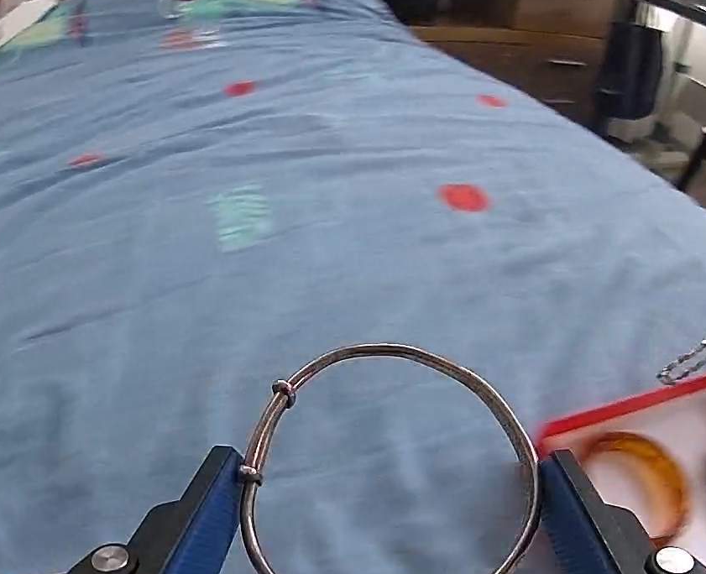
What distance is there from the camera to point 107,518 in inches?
8.72

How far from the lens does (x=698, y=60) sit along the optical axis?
1.42m

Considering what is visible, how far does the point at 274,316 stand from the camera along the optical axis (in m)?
0.34

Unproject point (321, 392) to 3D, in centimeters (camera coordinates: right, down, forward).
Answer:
(-1.8, 5.9, 28.8)

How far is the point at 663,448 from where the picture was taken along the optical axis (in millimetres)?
249

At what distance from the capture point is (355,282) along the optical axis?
365 millimetres

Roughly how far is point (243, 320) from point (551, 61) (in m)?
1.65

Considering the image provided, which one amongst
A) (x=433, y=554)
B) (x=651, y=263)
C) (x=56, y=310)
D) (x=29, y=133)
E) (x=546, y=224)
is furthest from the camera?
(x=29, y=133)

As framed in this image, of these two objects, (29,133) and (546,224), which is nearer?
(546,224)

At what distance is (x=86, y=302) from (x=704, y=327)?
1.529 ft

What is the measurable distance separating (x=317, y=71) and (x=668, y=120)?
1545 millimetres

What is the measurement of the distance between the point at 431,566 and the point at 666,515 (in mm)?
138

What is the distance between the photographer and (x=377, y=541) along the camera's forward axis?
219 millimetres

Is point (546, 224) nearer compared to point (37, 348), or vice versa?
point (37, 348)

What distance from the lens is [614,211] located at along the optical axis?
0.46m

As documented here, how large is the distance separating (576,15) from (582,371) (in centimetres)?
166.8

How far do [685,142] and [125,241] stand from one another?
1912mm

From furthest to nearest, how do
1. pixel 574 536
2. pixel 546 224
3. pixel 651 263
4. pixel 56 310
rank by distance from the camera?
pixel 546 224
pixel 651 263
pixel 56 310
pixel 574 536

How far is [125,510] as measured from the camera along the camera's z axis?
0.23 m

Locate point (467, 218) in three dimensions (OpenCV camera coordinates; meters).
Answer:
(0.098, -0.060, 0.436)

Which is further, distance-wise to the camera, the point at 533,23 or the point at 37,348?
the point at 533,23

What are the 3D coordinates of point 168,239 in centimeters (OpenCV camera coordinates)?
(-15.0, -4.0, 39.9)

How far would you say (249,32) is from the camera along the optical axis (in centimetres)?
93.0
